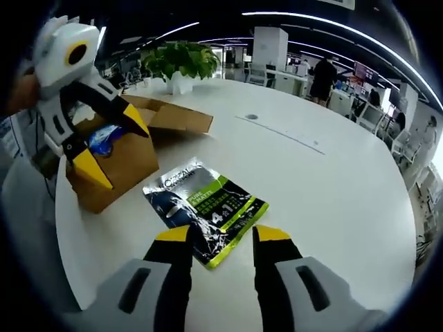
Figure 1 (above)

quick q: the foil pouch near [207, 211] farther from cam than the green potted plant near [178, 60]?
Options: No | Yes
No
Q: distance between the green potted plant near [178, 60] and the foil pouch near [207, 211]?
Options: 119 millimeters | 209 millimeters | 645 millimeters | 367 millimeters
645 millimeters
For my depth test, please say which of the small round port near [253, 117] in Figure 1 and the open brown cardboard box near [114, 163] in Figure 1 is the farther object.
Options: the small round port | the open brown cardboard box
the small round port
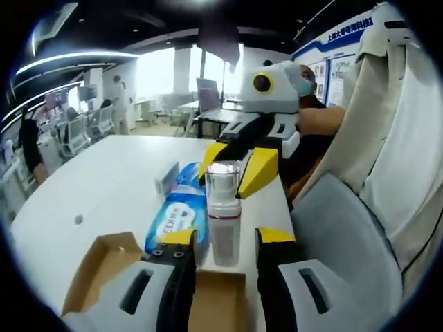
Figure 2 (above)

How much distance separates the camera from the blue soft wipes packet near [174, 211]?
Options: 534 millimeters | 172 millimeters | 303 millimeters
303 millimeters
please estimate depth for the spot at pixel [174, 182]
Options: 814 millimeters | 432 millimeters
432 millimeters
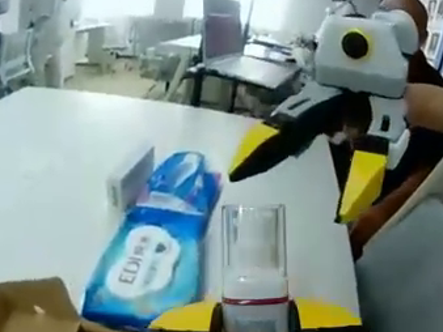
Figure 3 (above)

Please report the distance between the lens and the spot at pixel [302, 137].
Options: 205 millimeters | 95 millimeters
205 millimeters
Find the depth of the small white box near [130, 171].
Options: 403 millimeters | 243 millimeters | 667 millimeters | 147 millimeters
403 millimeters
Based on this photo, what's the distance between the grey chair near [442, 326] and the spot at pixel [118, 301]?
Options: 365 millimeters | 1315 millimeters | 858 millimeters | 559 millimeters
365 millimeters
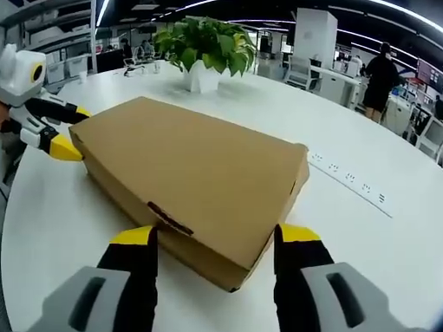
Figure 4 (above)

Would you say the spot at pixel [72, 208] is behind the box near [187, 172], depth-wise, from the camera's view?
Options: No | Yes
Yes
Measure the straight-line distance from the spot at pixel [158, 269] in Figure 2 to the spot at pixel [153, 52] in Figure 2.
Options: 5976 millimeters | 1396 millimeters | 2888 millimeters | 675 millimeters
5976 millimeters
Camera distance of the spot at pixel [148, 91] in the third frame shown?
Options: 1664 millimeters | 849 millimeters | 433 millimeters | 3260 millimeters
3260 millimeters
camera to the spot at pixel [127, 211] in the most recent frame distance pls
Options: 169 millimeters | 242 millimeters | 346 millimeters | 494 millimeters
169 millimeters
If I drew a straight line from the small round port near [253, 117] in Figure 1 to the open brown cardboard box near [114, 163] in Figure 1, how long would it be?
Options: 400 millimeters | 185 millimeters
400 millimeters
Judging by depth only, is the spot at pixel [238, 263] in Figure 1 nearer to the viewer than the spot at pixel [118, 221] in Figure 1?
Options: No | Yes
Yes
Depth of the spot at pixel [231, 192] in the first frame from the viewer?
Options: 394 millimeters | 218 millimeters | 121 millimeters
218 millimeters
